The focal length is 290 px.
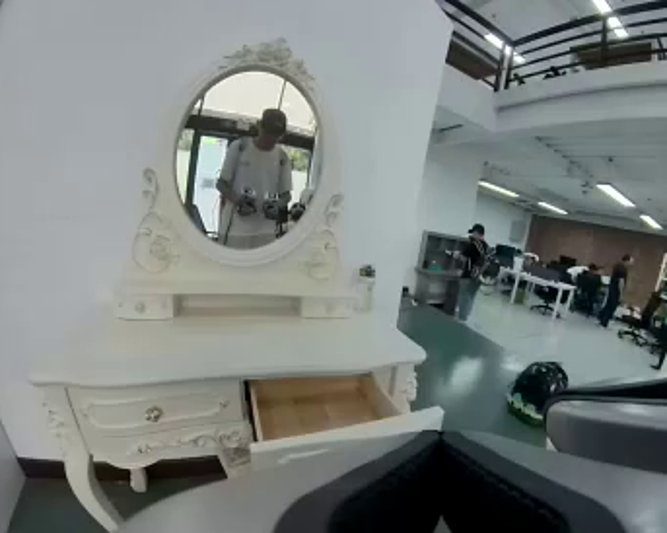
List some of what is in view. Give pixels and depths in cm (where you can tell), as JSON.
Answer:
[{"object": "oval mirror", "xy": [245, 158]}, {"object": "drawer", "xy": [325, 403], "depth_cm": 73.7}]

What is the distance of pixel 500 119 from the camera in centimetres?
285.0

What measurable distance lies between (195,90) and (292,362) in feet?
2.625

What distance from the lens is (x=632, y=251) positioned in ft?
12.612

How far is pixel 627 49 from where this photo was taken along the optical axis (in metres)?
1.517

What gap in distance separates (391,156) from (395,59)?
14.74 inches

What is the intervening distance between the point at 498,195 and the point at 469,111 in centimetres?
251.7

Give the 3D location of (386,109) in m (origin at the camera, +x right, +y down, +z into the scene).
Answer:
(0.162, -0.579, 1.023)

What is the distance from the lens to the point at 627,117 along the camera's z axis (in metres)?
1.411

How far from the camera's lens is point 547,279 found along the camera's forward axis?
15.335 feet

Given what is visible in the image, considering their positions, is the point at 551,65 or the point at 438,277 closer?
the point at 551,65

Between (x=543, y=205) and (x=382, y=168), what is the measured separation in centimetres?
492.8

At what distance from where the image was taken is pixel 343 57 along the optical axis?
3.023 feet

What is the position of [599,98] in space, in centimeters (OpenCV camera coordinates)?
(207.7, -154.5, 162.8)

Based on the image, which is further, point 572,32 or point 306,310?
point 572,32

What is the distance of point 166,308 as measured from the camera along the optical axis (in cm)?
84.1

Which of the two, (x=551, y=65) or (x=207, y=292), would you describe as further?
(x=551, y=65)

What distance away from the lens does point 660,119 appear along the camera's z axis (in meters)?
1.177
